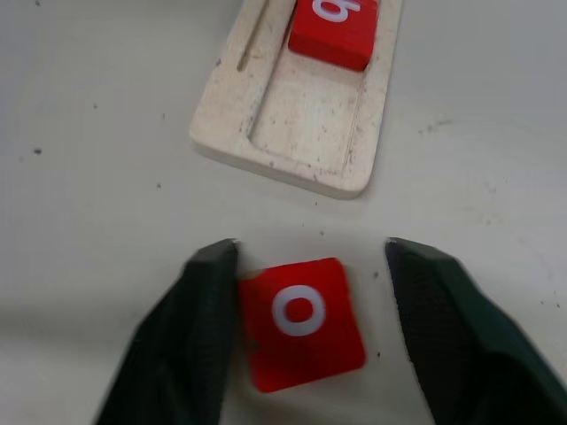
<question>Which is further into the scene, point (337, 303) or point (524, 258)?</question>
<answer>Point (524, 258).</answer>
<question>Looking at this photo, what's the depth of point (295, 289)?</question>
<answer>9.2 centimeters.</answer>
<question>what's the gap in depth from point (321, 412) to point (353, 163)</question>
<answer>2.3 centimeters.</answer>
